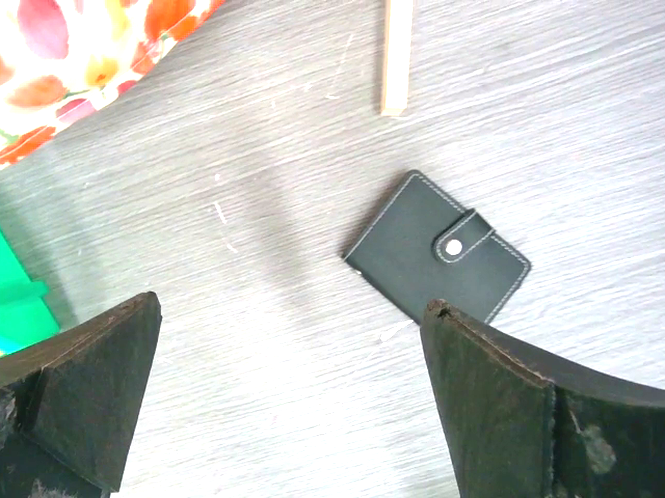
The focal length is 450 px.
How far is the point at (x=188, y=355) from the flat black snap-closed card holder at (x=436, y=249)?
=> around 188 millimetres
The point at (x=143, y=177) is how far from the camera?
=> around 305 millimetres
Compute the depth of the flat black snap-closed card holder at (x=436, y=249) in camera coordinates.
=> around 296 millimetres
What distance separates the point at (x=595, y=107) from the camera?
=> around 316 millimetres
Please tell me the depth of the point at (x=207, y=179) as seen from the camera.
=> around 307 millimetres
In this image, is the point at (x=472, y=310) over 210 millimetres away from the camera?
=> yes
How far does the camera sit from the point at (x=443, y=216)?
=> around 299 millimetres
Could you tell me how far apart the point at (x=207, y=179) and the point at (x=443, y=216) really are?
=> around 162 millimetres
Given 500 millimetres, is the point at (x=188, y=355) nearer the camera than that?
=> yes
